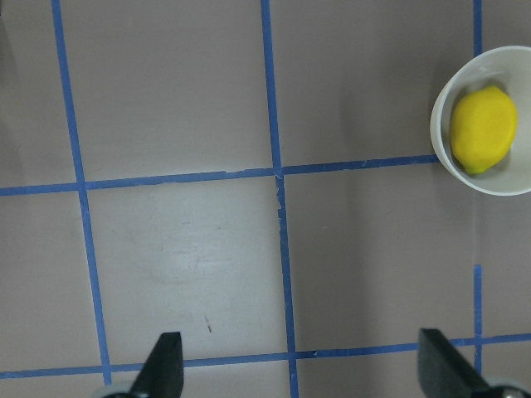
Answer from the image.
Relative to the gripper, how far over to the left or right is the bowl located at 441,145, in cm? right 17.0 cm
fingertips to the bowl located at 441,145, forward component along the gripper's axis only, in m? 0.259 m
